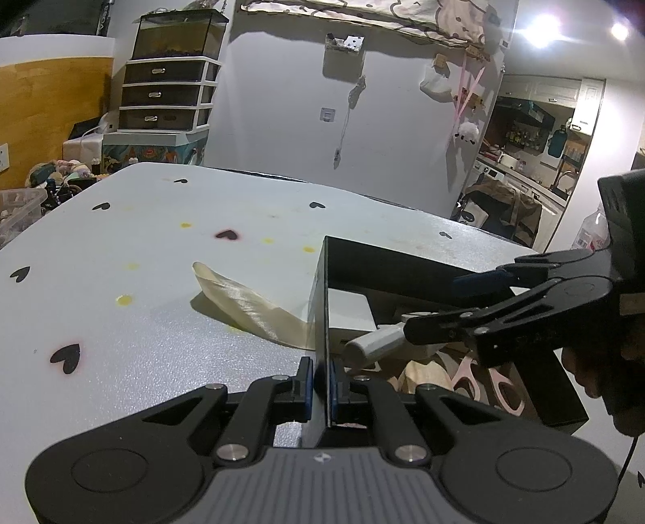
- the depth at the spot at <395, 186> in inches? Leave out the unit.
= 49.5
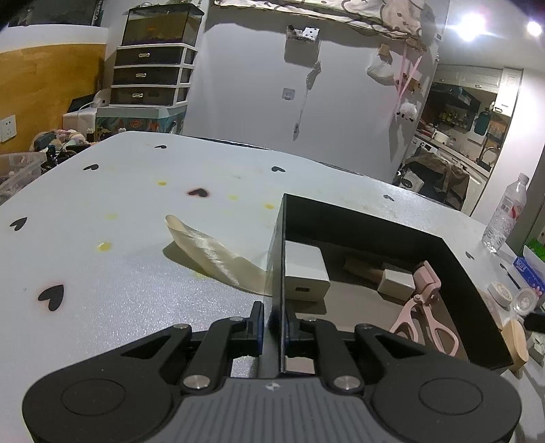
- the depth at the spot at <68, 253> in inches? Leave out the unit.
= 7.7
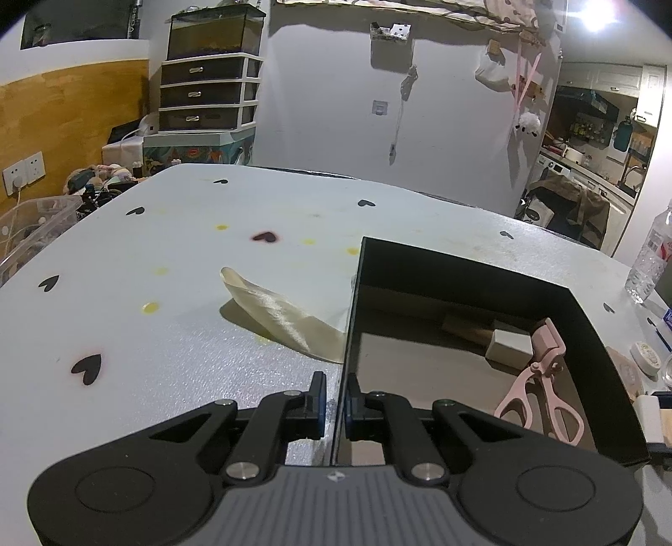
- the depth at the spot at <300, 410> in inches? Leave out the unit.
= 3.8
